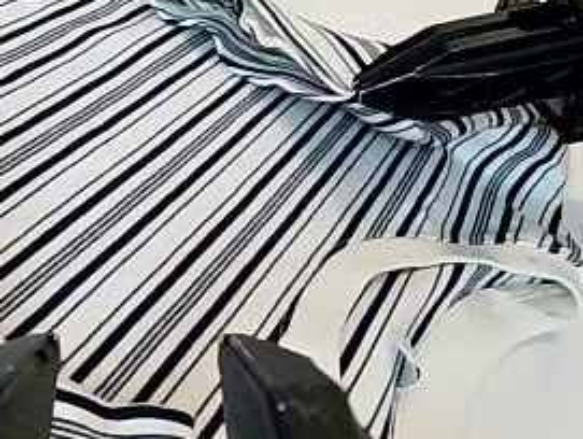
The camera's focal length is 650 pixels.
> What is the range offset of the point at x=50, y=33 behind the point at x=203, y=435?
About 87 mm.
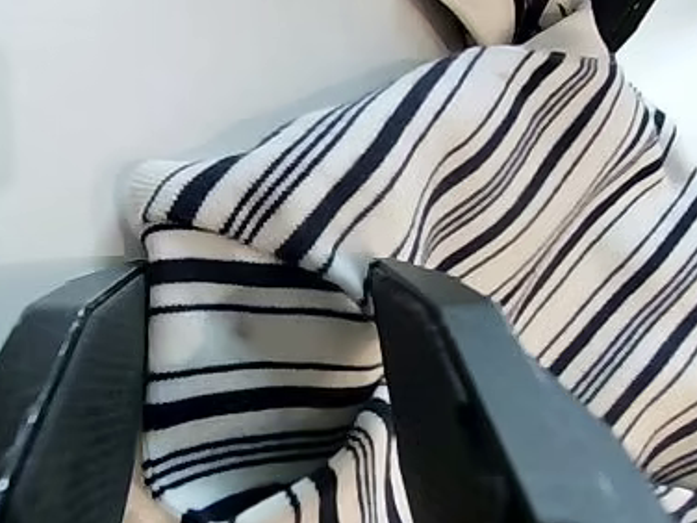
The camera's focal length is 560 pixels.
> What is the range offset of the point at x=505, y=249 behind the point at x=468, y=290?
About 65 mm.
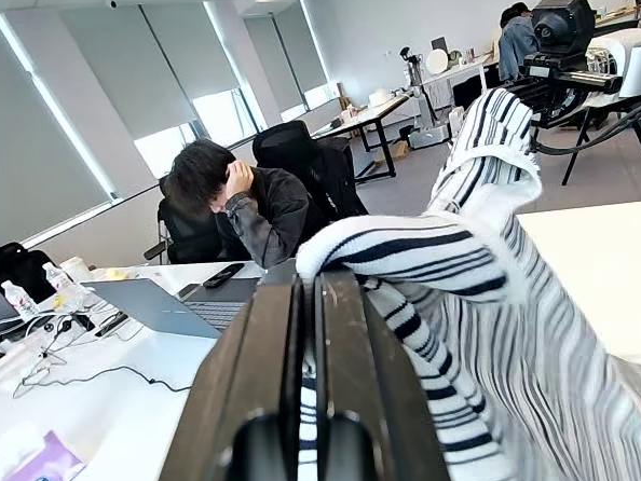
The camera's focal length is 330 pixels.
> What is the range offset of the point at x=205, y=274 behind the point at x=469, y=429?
About 1202 mm.
